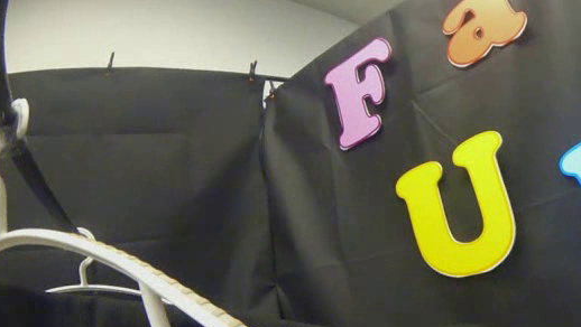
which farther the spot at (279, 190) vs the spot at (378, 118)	the spot at (279, 190)
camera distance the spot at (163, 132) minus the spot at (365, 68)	11 inches
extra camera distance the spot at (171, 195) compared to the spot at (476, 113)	21 inches
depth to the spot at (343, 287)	36 inches
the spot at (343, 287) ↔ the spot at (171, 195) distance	27 inches
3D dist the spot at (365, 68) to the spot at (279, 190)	21 inches
